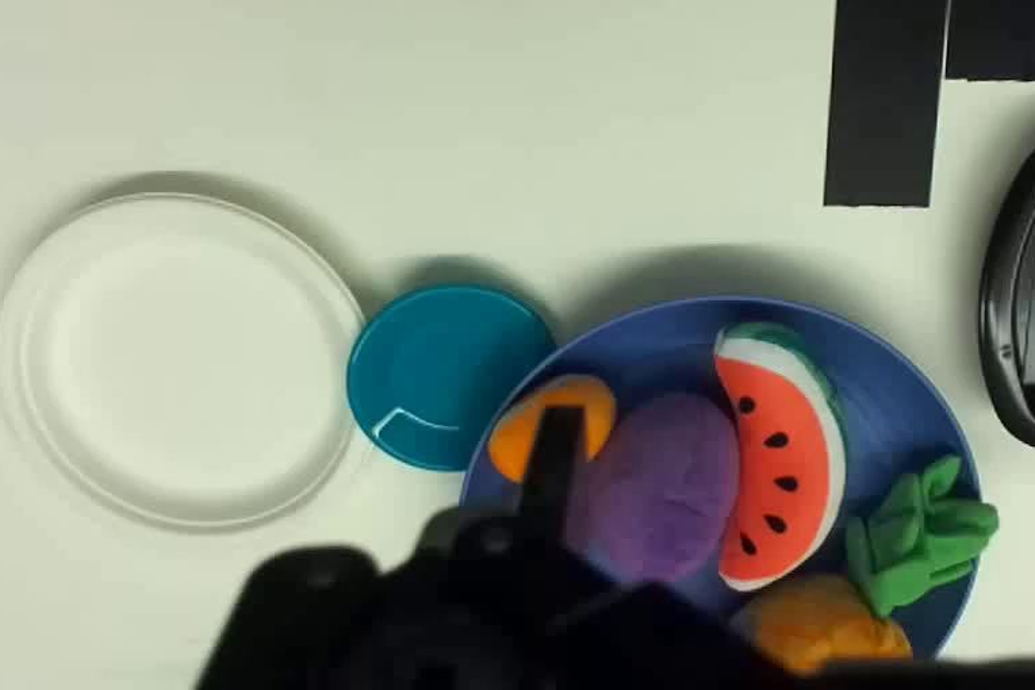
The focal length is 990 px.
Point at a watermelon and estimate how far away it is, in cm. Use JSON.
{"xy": [770, 376], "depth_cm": 43.2}
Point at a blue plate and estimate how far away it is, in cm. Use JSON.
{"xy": [457, 340], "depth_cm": 46.7}
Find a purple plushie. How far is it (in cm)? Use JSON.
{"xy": [656, 489], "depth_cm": 43.1}
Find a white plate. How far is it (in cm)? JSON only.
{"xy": [181, 315], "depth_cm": 46.8}
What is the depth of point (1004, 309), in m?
0.452
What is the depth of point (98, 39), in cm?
43.4
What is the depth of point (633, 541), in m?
0.436
